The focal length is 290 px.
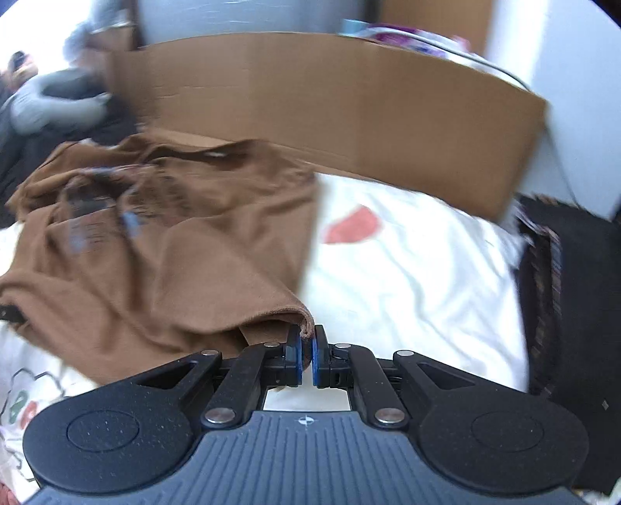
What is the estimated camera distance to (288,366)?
0.306 feet

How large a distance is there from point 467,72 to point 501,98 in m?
0.050

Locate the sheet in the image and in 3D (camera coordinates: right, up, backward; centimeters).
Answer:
(408, 272), at (10.8, -1.0, -30.4)

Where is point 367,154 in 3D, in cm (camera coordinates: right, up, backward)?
(8.8, 16.0, -40.6)

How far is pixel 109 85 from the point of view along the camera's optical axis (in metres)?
0.511

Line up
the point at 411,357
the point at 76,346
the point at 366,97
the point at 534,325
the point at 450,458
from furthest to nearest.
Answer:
the point at 366,97, the point at 534,325, the point at 76,346, the point at 411,357, the point at 450,458

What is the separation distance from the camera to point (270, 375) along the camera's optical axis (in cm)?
9.2

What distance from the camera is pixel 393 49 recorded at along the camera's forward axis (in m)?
0.267

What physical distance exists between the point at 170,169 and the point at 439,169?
1.286ft

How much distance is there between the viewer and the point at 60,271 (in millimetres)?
253

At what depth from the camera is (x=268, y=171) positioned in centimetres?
40.3

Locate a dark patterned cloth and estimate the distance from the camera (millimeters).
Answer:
[543,280], 217 millimeters

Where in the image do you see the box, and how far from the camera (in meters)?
(330, 105), 0.377 meters

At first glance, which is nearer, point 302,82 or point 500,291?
point 500,291

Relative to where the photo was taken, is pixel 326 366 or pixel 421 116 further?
pixel 421 116

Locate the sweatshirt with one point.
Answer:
(155,249)

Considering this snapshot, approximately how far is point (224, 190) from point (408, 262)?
0.822 ft

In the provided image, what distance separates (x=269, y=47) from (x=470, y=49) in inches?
17.27

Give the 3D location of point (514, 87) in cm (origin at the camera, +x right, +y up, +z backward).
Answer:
(23.5, 19.9, -22.1)

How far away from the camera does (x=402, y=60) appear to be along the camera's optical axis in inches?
10.76

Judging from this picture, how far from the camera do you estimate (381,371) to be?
0.260ft
